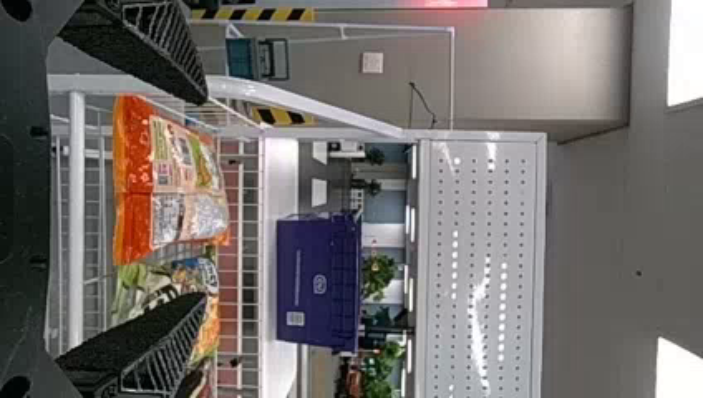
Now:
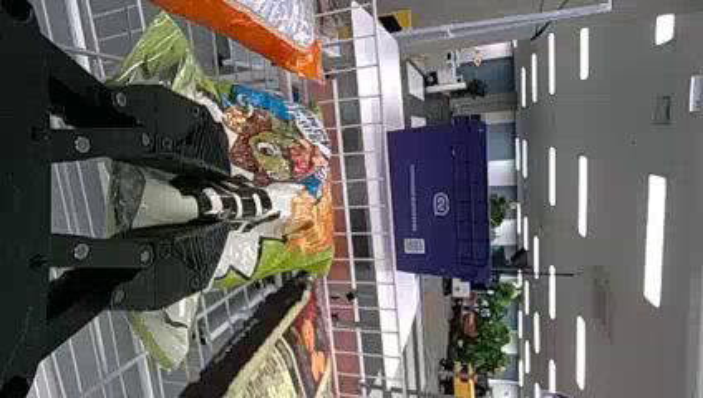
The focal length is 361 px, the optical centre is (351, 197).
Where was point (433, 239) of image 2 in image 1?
[311, 313]
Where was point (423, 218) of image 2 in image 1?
[304, 295]
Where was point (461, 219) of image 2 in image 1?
[335, 298]
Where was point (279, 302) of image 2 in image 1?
[185, 387]
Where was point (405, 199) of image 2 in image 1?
[290, 278]
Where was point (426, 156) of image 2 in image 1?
[311, 244]
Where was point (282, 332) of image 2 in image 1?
out of view
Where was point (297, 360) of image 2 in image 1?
out of view
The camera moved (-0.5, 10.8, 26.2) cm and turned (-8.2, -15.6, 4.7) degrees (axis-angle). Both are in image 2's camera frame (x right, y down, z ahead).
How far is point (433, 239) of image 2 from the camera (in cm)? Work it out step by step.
In image 1: (311, 313)
Lens distortion: small
Corrected for the turn = (311, 313) rotated by (8.2, 15.6, -4.7) degrees = (417, 258)
Shift in y = 258 - 239 = 19 px
Pixels from centre = 258 - 197 = 61 px
Depth = (focal length · move down - pixels from centre · move ahead) / shift = (361 · 10.8 - 61 · 26.2) / 19 = (3898.8 - 1598.2) / 19 = 2300.6 / 19 = 121.1 cm
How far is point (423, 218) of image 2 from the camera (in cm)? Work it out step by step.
In image 1: (304, 295)
Lens distortion: small
Corrected for the turn = (304, 295) rotated by (8.2, 15.6, -4.7) degrees = (409, 241)
Shift in y = 241 - 218 = 23 px
Pixels from centre = 241 - 197 = 44 px
Depth = (focal length · move down - pixels from centre · move ahead) / shift = (361 · 10.8 - 44 · 26.2) / 23 = (3898.8 - 1152.8) / 23 = 2746 / 23 = 119.4 cm
